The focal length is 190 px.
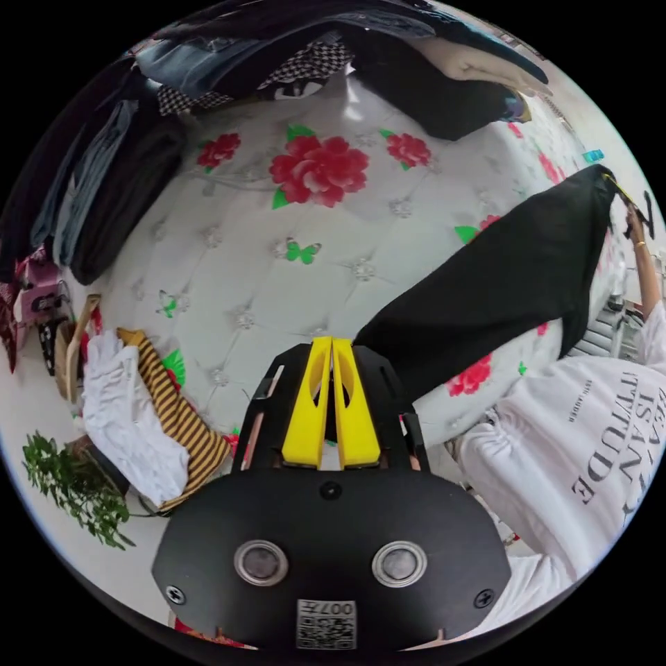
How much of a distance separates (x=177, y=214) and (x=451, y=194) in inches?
18.03

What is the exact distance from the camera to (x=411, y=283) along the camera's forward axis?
275 millimetres

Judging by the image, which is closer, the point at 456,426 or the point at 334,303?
the point at 334,303

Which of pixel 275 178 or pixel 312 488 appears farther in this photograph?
pixel 275 178

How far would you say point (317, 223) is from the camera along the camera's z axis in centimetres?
24.7

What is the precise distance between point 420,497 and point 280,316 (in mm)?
269

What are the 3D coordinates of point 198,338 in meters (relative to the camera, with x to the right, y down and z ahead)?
(-0.225, 0.002, 0.277)

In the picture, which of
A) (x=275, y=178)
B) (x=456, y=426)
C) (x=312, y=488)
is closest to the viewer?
(x=312, y=488)

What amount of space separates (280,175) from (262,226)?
0.086m

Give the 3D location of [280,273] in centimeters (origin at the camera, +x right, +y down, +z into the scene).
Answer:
(-7.7, -9.0, 26.2)

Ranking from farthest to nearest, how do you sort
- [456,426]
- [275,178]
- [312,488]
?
[456,426], [275,178], [312,488]

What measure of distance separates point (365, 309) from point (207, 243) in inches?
10.41

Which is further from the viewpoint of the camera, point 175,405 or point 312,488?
point 175,405

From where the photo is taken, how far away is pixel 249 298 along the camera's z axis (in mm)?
267

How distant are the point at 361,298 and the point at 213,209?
0.881 feet

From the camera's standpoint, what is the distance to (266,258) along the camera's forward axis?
0.835 ft

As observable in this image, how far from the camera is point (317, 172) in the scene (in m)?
0.224

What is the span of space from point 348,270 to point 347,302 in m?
0.047

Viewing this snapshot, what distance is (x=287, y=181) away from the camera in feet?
0.739

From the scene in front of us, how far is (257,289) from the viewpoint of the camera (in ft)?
0.870

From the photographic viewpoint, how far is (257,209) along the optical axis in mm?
234

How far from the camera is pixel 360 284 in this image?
27.2 centimetres

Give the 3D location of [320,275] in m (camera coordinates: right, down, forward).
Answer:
(-0.020, -0.087, 0.266)
